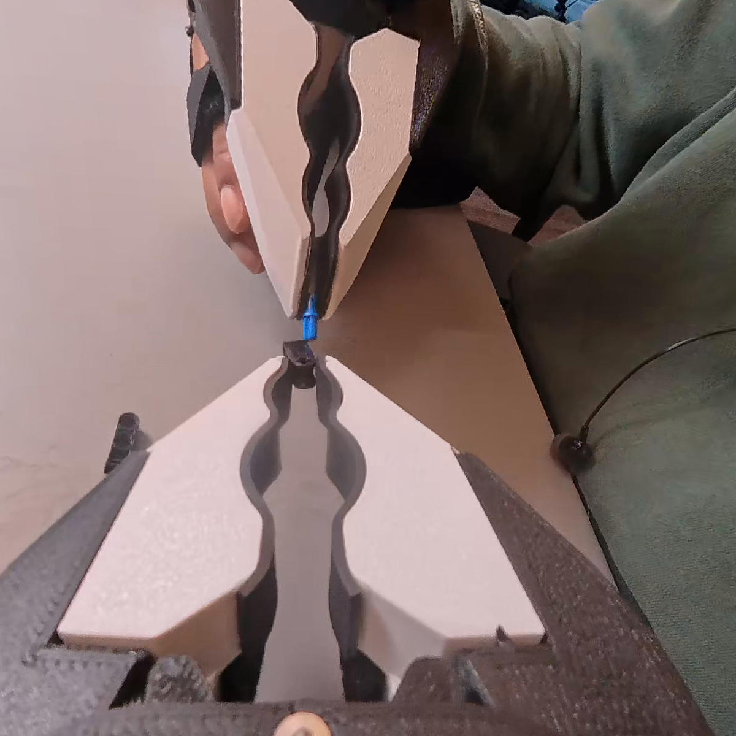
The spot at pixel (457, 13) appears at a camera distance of 30 centimeters.
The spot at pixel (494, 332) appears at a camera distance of 31 centimeters.
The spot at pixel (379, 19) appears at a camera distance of 18 centimeters.
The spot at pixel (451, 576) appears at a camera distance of 7 centimeters.
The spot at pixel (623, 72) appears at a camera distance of 34 centimeters.
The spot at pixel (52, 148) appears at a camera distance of 24 centimeters.
